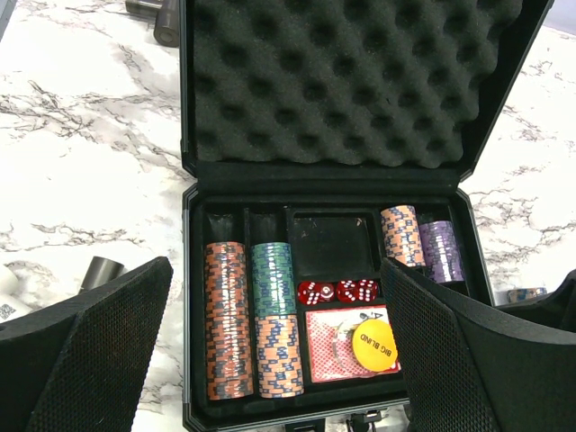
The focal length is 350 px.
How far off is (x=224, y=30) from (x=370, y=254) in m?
0.27

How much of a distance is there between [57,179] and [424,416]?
1.248ft

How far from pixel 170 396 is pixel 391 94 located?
35.5 cm

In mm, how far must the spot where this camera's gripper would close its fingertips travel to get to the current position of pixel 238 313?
180

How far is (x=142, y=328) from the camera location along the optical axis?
0.393 feet

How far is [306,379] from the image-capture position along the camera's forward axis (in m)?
0.33

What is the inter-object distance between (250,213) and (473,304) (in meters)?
0.29

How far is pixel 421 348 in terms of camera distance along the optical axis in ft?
0.34

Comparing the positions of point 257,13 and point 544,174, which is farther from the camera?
point 544,174

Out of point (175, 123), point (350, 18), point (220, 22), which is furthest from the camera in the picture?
point (175, 123)

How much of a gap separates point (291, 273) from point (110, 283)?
0.24 metres

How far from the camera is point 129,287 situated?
11.0 centimetres

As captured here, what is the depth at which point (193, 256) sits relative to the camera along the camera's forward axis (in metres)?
0.33

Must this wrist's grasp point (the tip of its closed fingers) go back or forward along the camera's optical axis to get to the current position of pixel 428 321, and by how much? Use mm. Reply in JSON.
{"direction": "back", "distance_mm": 50}

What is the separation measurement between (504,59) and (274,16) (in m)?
0.23

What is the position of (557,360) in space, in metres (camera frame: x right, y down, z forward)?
(0.039, 0.021, 0.052)

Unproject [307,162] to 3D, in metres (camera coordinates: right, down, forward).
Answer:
(0.017, -0.059, 0.363)

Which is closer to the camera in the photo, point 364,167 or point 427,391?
point 427,391

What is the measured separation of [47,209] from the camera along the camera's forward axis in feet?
1.11

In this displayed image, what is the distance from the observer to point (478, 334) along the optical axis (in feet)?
0.24

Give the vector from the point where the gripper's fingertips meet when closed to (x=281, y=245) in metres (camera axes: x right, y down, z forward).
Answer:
(-0.003, 0.005, 0.190)

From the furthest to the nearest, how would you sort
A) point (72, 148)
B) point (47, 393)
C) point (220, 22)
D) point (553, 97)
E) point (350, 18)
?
point (553, 97), point (72, 148), point (350, 18), point (220, 22), point (47, 393)

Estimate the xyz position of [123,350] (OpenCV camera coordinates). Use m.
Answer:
(-0.051, 0.040, 0.107)

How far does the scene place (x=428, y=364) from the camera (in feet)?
0.32

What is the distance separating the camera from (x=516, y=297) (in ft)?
1.38

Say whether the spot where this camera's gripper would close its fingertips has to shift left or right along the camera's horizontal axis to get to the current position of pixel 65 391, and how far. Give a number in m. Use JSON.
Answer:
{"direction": "left", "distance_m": 0.045}

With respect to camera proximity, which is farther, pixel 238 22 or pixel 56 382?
pixel 238 22
